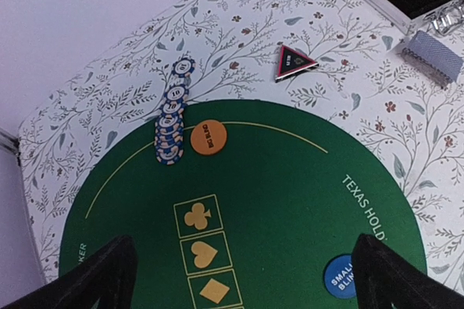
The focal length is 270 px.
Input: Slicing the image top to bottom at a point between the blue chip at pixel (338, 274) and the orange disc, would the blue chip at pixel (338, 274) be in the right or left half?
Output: Right.
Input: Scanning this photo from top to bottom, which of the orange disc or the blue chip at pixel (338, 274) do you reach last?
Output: The blue chip.
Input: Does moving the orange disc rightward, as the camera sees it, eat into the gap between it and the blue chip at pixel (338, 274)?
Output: Yes.
